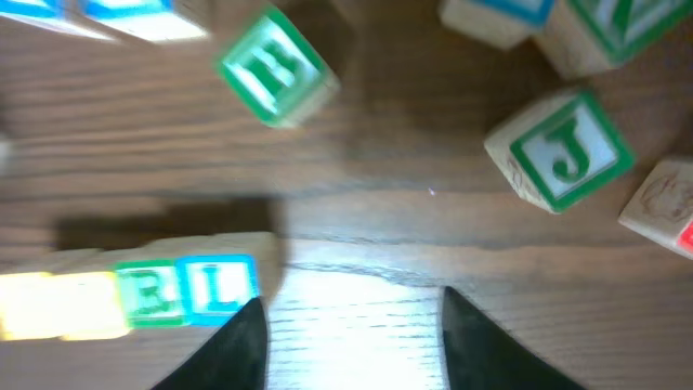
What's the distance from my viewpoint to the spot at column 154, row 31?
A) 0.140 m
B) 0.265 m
A
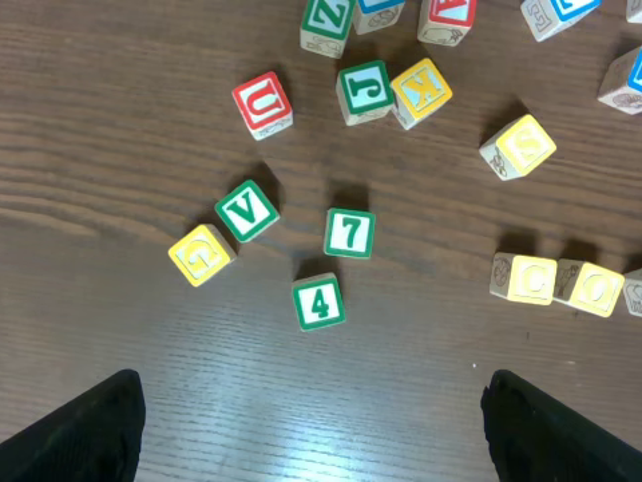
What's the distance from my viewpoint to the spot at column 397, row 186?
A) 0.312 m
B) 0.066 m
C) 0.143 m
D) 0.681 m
A
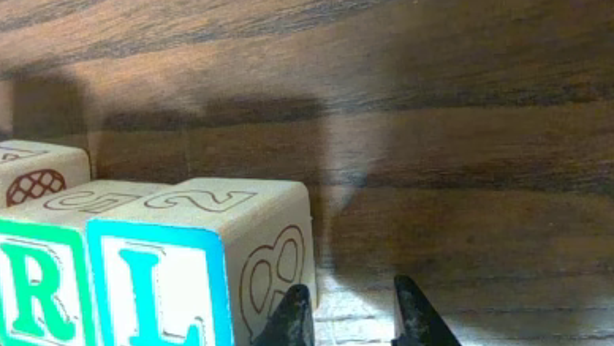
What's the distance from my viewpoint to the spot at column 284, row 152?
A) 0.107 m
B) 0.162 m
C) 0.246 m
A
